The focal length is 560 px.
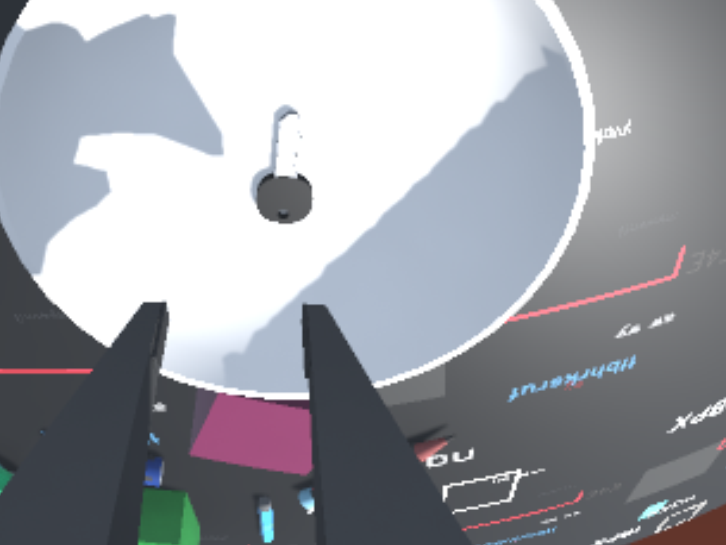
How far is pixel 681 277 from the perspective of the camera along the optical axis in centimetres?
26.0

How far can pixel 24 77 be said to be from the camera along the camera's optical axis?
113 millimetres

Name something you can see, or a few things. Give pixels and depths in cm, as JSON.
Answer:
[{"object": "key", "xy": [286, 179], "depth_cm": 18.1}, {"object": "bowl", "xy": [377, 89], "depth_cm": 16.7}, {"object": "block", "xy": [167, 534], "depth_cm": 32.7}, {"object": "pencil", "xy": [265, 517], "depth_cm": 36.8}]

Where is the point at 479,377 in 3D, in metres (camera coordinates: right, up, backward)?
(0.060, -0.055, -0.286)

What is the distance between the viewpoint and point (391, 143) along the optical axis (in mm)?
181

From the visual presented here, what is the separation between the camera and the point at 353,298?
0.202 metres

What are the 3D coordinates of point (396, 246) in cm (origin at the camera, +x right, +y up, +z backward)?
(1.2, 0.9, -19.8)

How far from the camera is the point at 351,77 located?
6.43 inches

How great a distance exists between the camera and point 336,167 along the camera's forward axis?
18.5 cm

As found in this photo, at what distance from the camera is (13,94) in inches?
4.39

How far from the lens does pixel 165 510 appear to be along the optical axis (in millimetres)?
339
